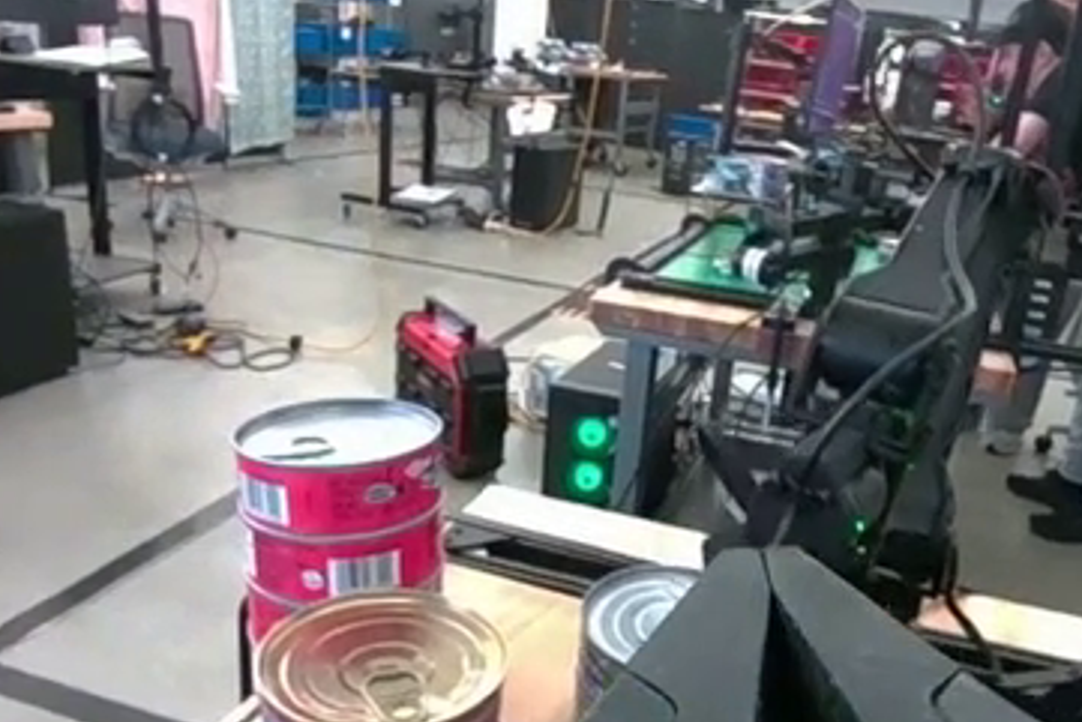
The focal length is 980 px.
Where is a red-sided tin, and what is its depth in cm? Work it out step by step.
Pixel: (304, 567)
Endpoints: (249, 564), (440, 552)
Size in pixels = sqrt((440 - 249)^2 + (564 - 552)^2) = 191 px
Real size ≈ 7.9 cm
Distance = focal length * real size / size in pixels = 980 * 7.9 / 191 = 40.5 cm
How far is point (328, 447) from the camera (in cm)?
40.3
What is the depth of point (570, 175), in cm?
553.4
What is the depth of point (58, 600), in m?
2.157
